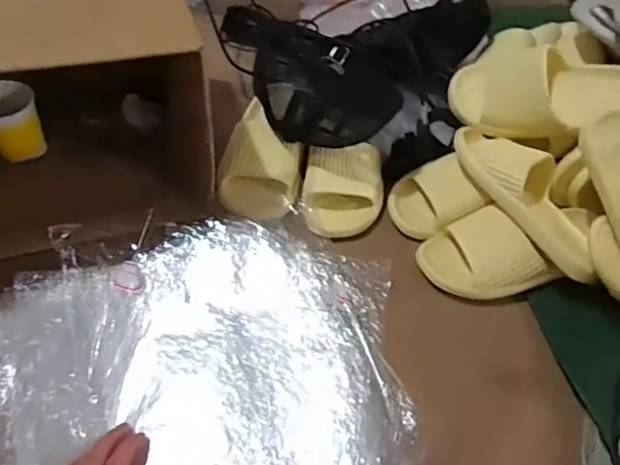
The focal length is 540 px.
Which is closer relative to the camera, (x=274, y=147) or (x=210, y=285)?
(x=210, y=285)

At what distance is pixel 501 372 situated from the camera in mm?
623

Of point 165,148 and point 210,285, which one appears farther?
point 165,148

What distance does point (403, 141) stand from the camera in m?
0.778

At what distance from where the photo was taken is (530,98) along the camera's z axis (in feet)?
2.330

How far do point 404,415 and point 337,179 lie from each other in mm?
311

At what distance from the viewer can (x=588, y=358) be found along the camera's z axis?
594 mm

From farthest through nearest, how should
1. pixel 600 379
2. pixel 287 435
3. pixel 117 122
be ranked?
pixel 117 122, pixel 600 379, pixel 287 435

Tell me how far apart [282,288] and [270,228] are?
0.081 m

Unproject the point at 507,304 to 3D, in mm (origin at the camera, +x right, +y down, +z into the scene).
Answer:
(249, 92, 658)

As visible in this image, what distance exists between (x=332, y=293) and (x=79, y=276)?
27.4cm

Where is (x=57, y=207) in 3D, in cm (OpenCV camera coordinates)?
(-35.2, -3.3, 78.6)

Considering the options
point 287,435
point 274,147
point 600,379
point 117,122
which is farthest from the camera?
point 117,122

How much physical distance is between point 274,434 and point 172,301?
0.185 metres

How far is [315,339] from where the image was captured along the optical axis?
584 millimetres

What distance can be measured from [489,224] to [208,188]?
0.352m

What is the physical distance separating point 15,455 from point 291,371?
0.847ft

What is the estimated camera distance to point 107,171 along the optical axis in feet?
2.651

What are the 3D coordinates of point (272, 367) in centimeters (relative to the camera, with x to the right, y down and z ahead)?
(-3.8, 14.3, 56.7)

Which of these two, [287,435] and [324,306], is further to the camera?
[324,306]

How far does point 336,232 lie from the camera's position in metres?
0.687

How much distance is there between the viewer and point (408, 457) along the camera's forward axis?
0.507m

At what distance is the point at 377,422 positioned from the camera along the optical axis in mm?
529
